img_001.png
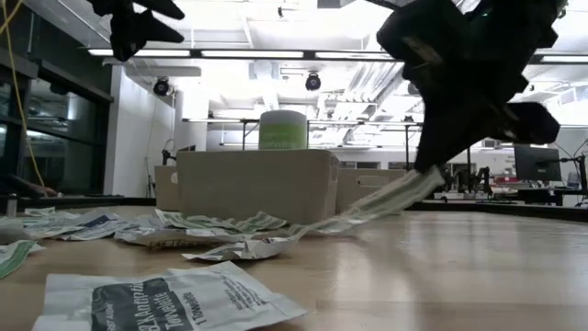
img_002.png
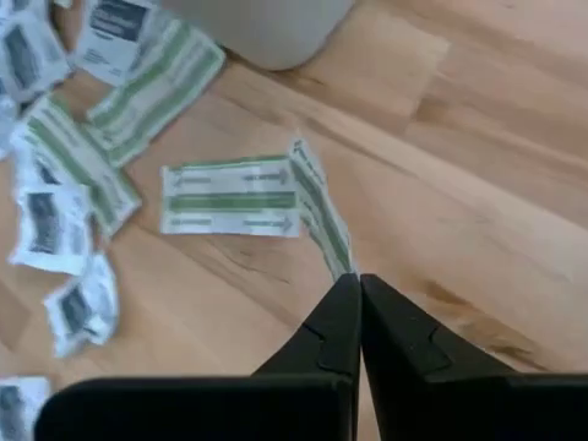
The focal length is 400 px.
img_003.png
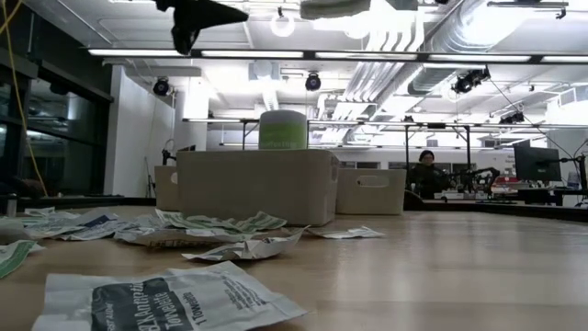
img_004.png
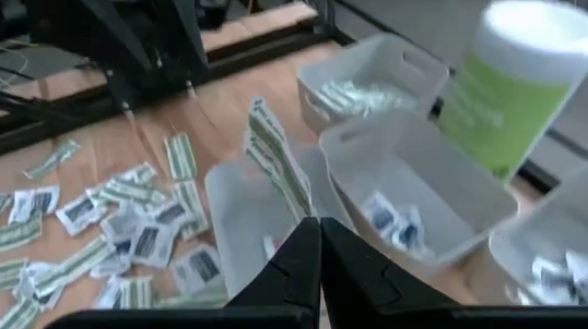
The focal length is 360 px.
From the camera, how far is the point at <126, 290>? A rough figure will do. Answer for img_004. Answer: ~37 cm
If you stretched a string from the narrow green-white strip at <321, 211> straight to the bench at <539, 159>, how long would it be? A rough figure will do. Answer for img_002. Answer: ~9 cm
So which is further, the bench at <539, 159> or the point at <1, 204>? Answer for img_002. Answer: the point at <1, 204>
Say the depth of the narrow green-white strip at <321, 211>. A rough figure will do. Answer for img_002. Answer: ~17 cm
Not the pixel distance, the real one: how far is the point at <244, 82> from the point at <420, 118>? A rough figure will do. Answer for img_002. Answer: ~9 cm
